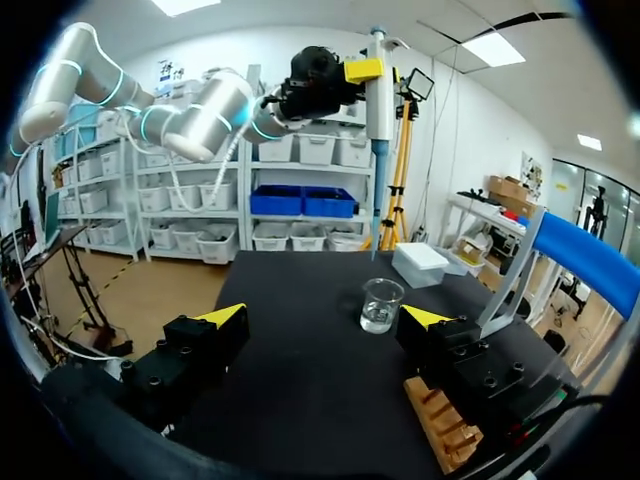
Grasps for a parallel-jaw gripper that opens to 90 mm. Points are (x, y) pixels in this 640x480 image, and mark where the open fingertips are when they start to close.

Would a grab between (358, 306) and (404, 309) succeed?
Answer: Yes

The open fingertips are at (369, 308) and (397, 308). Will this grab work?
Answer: No

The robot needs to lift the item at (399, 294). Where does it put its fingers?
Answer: [[356, 296], [404, 309]]

